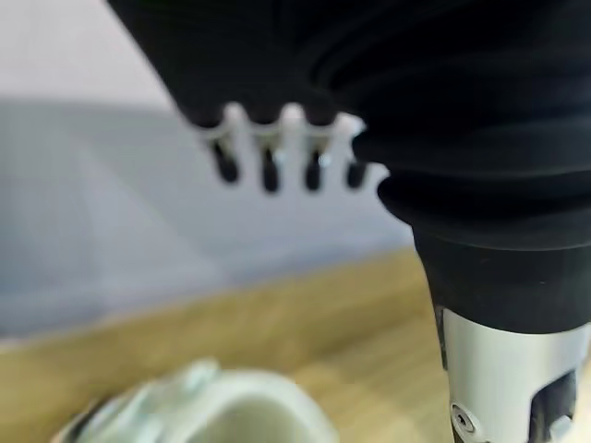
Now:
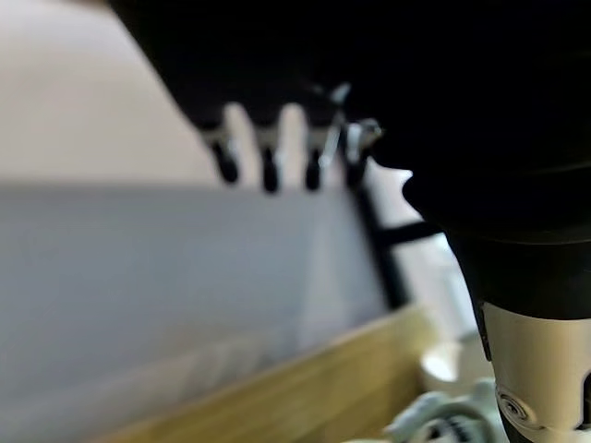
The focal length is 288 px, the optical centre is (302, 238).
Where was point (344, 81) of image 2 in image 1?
on the gripper
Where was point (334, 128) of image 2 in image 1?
on the gripper
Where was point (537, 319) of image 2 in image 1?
on the gripper
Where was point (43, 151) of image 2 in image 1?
hidden
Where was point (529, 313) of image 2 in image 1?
on the gripper
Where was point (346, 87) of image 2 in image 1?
on the gripper
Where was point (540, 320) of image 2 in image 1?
on the gripper
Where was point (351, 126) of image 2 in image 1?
on the gripper
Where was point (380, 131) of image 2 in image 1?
on the gripper
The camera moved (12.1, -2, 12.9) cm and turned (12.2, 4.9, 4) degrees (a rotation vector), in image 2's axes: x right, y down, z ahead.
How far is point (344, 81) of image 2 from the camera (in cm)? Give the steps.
Match in image 1: it moves with the camera, so can't triangulate
Depth ≈ 5.4 cm
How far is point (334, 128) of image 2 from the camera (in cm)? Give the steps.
Match in image 1: it moves with the camera, so can't triangulate
Depth ≈ 7.6 cm
